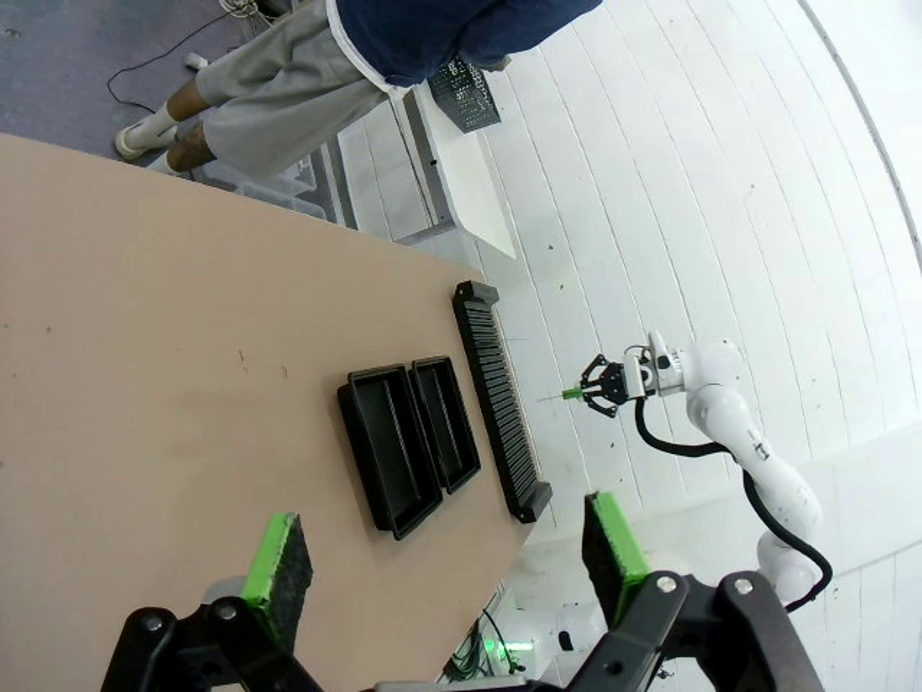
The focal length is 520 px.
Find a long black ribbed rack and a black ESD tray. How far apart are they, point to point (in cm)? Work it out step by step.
Long black ribbed rack: pixel (526, 493), depth ≈ 100.9 cm
Black ESD tray: pixel (376, 400), depth ≈ 63.6 cm
Difference in the image plane ≈ 32.5 cm
Depth difference = 100.9 − 63.6 = 37.3 cm
Total distance = √(difference in the image plane² + depth difference²) = √(32.5² + 37.3²) = 49.5 cm
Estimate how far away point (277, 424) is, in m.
0.46
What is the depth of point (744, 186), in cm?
176.6
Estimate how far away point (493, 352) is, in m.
1.07
